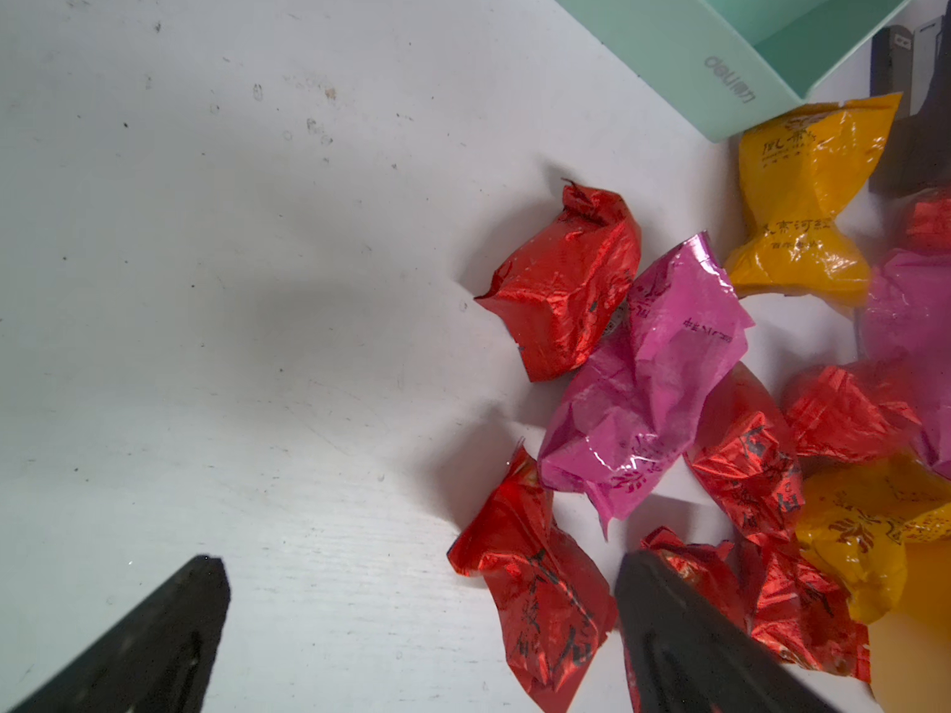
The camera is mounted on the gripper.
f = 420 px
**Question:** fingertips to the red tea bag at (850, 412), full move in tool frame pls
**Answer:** Right 0.217m, down 0.040m and forward 0.111m.

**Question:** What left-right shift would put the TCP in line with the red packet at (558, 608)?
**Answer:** Right 0.048m.

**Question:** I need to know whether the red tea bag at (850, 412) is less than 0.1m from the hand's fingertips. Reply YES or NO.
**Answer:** NO.

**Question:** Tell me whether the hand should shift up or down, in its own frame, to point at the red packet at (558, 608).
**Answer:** Down.

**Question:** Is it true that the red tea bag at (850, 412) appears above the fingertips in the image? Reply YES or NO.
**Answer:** YES.

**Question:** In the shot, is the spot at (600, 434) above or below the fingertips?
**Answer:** Above.

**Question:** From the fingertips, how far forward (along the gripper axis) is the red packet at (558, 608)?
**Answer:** 0.032m.

